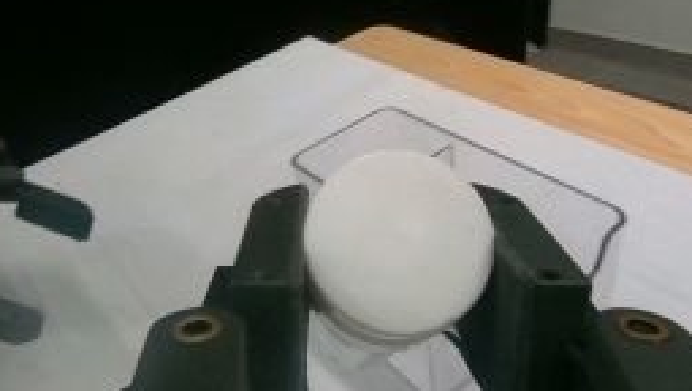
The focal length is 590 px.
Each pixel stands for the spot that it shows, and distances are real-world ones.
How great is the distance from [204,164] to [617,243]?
1.105 ft

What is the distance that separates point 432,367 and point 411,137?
0.105 metres

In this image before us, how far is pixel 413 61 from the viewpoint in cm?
59.6

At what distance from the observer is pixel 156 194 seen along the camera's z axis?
443 mm

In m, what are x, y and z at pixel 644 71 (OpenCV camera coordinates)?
(0.888, -0.368, 1.777)

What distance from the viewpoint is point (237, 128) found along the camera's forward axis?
1.650 feet

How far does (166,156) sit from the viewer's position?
48.5 cm

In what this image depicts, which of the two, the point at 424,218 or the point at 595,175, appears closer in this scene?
the point at 424,218

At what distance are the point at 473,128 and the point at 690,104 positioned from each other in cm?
144.4

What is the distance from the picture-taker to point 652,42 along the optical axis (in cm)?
174.7

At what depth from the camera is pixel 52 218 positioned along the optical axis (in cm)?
31.6

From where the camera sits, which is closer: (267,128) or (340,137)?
(340,137)

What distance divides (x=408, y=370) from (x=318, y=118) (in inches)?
10.35

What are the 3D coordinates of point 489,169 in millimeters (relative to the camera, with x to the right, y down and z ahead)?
(60, -11, 247)

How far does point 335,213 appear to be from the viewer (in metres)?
0.088

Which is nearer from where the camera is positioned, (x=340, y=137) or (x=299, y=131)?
(x=340, y=137)

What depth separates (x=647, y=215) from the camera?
1.135 ft

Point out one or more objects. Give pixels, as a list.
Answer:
- clear box [535, 213]
